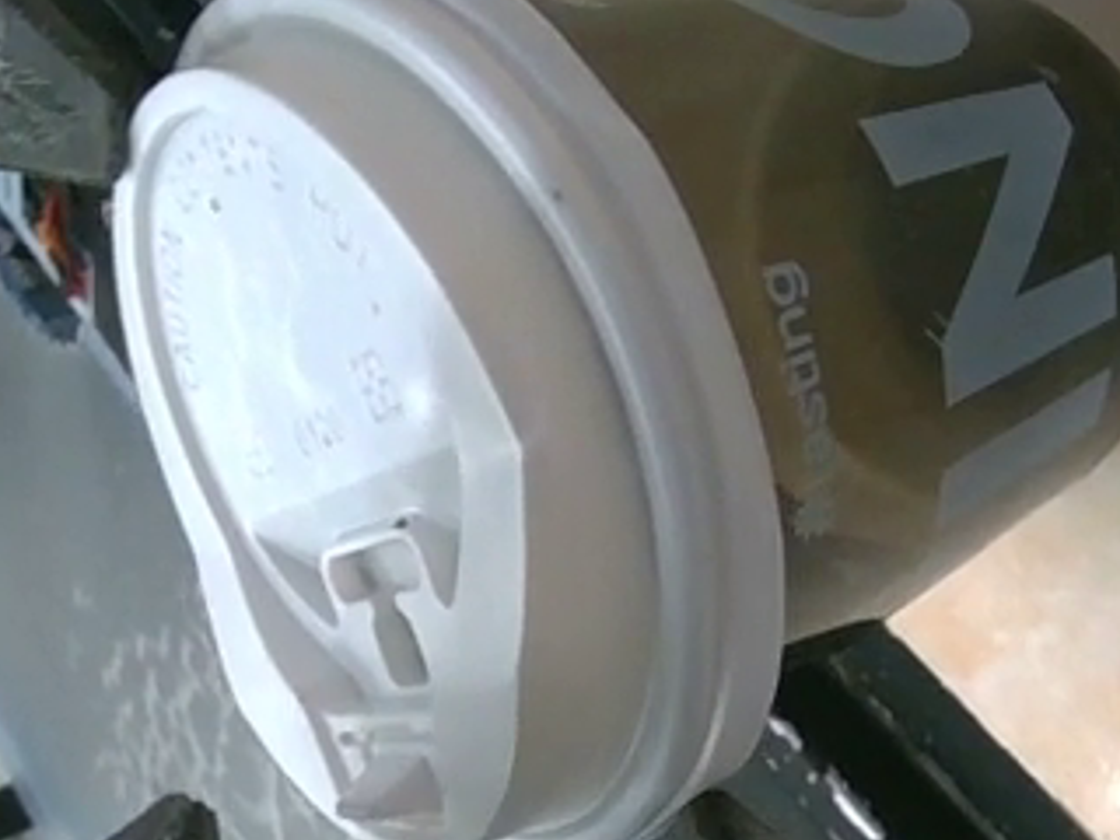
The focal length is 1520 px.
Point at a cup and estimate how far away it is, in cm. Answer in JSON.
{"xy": [645, 285], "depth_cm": 11.3}
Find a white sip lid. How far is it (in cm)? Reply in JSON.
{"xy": [428, 337], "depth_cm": 11.8}
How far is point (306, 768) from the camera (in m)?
0.16
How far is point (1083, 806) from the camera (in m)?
0.22
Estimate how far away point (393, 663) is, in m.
0.15
